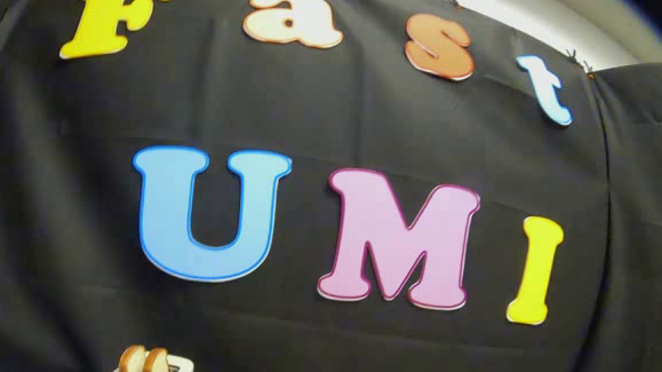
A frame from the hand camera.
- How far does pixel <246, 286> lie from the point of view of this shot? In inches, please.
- About 27.9in
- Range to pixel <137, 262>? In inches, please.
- About 26.5in
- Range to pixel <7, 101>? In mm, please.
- About 649mm
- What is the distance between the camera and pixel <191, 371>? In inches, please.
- About 20.8in
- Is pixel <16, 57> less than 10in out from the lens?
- No
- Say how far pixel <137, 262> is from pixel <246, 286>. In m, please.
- About 0.243m
